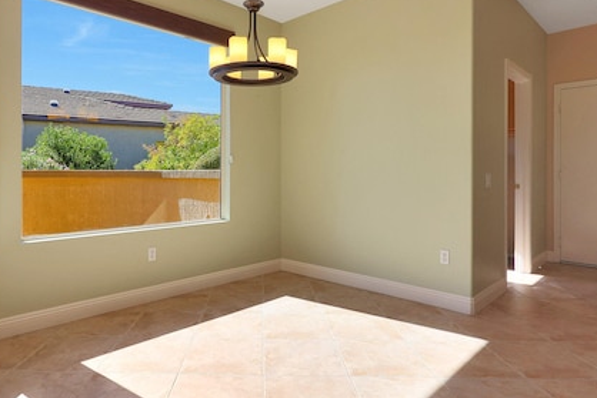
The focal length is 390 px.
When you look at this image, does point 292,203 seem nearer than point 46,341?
No

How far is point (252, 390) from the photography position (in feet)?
6.71

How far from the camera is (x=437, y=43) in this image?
3323mm

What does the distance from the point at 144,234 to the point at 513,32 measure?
3.97m

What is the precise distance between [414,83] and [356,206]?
4.02 feet

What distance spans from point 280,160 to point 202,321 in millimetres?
2136

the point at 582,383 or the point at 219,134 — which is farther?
the point at 219,134

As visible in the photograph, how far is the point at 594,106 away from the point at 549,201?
120cm

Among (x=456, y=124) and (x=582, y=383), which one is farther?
(x=456, y=124)

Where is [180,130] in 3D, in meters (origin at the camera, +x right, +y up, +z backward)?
(-1.12, 0.65, -3.57)

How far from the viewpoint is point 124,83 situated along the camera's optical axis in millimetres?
3054

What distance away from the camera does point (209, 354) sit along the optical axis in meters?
2.40

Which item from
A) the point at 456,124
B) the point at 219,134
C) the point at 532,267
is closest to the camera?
the point at 456,124

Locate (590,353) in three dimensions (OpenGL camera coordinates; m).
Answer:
(1.77, -0.94, -2.70)

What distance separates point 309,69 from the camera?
13.6 feet

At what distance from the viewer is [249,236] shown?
4.16m

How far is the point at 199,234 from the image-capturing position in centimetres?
366

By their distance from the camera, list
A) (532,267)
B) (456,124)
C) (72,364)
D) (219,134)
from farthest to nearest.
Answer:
(532,267) → (219,134) → (456,124) → (72,364)

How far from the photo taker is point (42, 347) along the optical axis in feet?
7.68

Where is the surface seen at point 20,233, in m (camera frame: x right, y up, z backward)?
(-1.90, -0.23, -2.49)

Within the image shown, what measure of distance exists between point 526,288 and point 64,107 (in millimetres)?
4403

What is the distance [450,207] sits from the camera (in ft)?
11.0

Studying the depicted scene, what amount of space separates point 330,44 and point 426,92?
1146mm
